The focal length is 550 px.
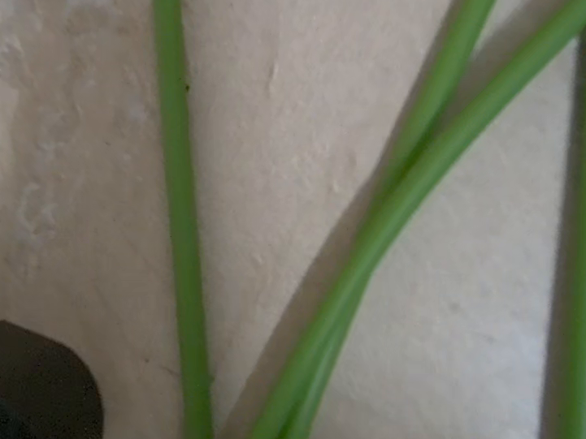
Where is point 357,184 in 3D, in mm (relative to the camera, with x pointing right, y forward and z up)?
(10, 98, 6)

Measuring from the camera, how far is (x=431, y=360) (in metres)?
0.097

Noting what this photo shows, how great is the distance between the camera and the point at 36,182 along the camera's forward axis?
0.340 feet

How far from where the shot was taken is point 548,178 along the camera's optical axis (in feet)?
0.314

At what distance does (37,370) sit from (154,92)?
5.2 cm

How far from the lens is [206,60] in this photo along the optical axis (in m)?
0.101

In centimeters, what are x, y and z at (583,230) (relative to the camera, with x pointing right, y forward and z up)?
(4.3, 9.4, -0.2)

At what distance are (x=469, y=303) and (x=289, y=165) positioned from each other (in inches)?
1.45

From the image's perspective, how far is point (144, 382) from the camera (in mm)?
101

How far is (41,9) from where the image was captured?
104 millimetres

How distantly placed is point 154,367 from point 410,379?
46 millimetres

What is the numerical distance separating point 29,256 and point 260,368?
0.051 metres

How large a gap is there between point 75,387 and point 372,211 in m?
0.061

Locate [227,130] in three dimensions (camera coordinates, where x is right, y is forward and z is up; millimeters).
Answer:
(-13, 101, 15)

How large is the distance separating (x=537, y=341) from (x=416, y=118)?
0.126 feet

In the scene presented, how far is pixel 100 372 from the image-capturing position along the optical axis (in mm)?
102

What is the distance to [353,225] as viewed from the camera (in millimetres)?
98

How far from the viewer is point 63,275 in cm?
10.3
